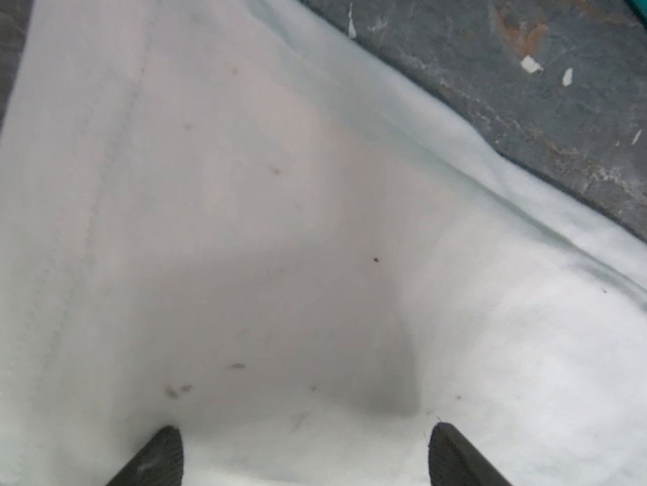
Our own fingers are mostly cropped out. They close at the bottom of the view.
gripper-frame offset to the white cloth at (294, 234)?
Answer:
left 0.1 in, up 2.0 in, forward 1.1 in
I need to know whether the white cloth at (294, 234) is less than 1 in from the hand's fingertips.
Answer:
no
